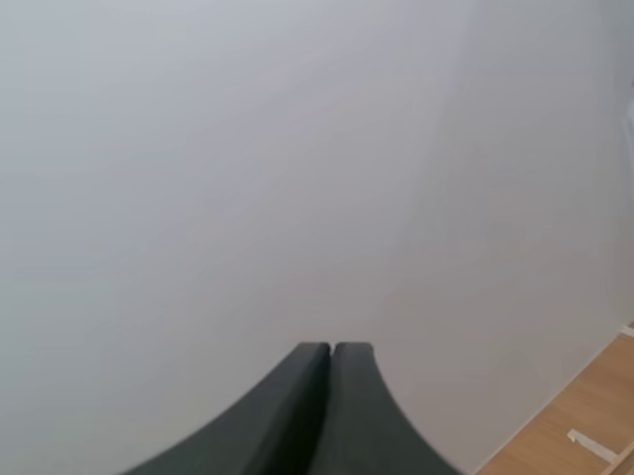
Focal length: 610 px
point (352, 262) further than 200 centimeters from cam No.
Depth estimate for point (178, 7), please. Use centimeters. 57.2 centimeters.
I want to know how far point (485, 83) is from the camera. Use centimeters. 68.4 centimeters.
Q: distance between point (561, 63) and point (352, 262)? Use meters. 0.365 meters.
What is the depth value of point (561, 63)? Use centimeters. 71.7 centimeters.
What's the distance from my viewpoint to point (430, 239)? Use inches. 26.6 inches.
